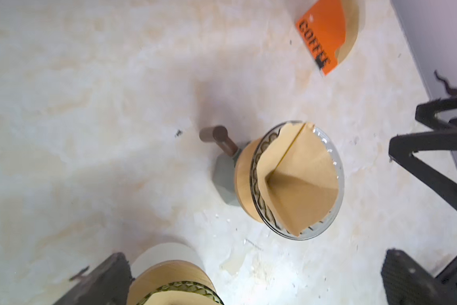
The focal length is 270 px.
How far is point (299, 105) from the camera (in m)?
0.484
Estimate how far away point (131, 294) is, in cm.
24.6
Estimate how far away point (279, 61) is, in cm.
48.7
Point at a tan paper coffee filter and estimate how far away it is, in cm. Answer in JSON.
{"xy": [296, 174], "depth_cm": 31.5}
